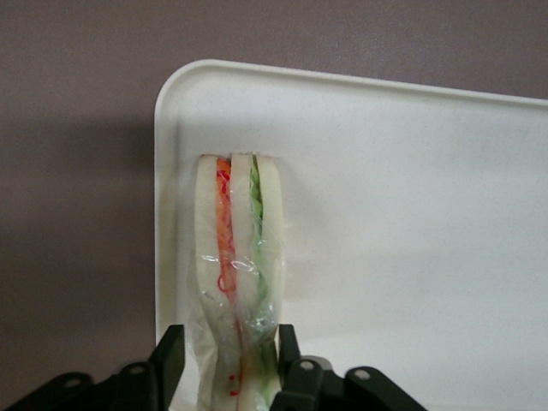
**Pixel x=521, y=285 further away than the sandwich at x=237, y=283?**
Yep

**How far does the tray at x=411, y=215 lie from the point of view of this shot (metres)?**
I'd estimate 0.233 metres.

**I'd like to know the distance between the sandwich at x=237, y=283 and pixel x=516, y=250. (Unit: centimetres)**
Estimated: 21.6 centimetres.

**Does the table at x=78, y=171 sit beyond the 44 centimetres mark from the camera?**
Nope

